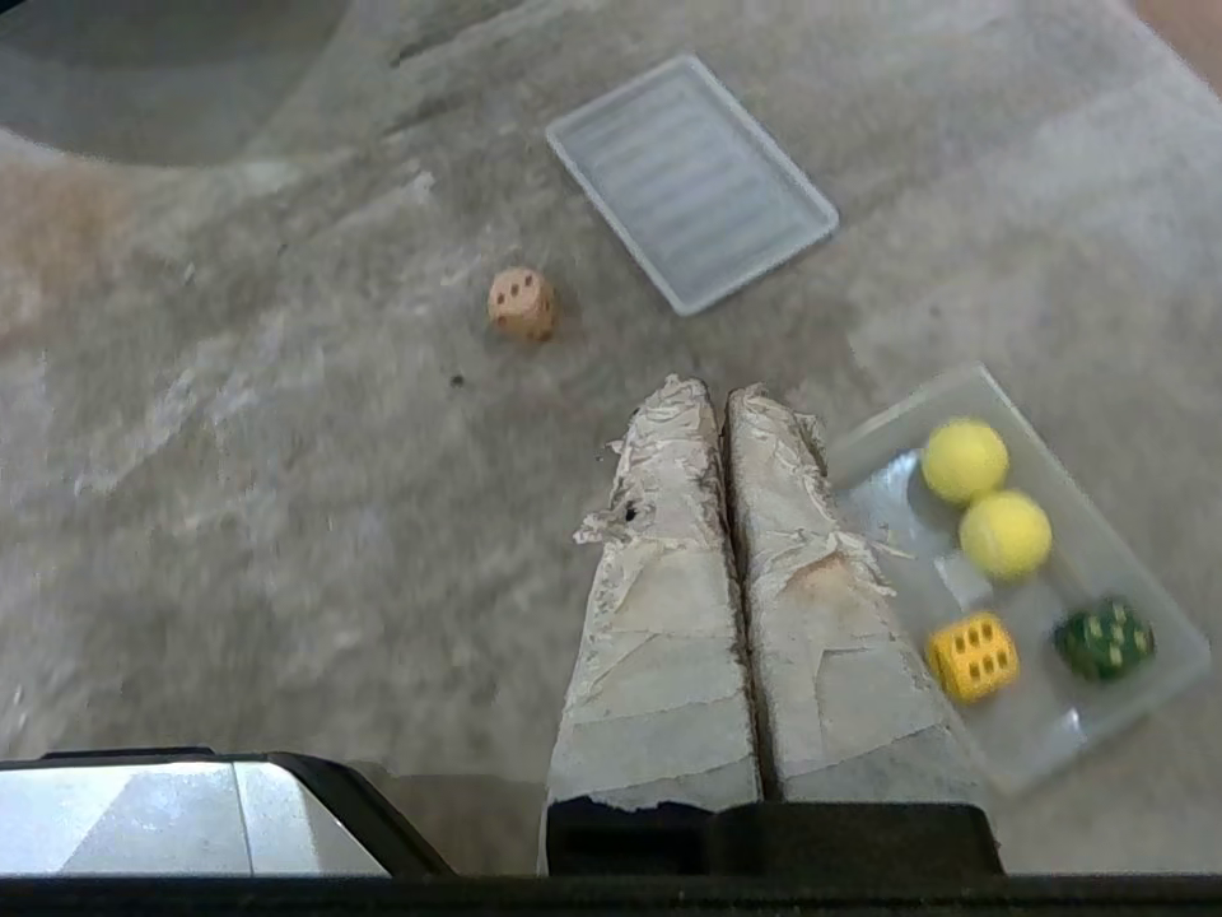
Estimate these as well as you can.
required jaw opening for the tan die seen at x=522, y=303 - 5.9 cm.
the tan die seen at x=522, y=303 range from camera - 73.3 cm.
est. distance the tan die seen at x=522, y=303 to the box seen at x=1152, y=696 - 58.7 cm.
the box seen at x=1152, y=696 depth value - 58.9 cm.
